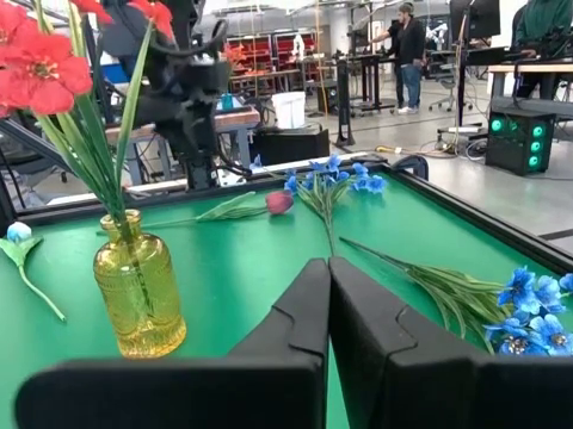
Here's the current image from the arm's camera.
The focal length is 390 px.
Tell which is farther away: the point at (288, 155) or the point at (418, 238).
point at (288, 155)

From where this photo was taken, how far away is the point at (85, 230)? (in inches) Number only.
25.9

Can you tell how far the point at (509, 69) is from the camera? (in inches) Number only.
127.9

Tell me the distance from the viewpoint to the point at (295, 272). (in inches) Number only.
18.3

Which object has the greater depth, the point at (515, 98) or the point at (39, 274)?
point at (515, 98)

